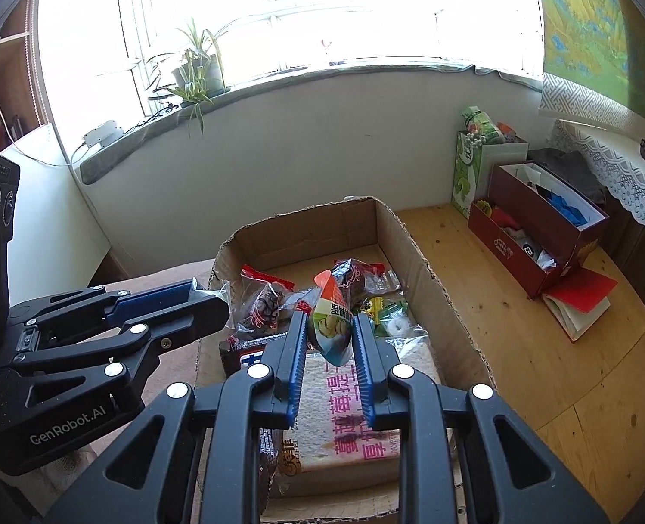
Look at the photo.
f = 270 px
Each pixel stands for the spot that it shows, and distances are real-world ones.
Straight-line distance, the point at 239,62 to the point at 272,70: 7 inches.
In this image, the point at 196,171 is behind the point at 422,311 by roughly 16 inches.
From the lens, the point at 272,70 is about 41 inches away.
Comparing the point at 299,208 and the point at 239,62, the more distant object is the point at 239,62.
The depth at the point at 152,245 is 30 inches.
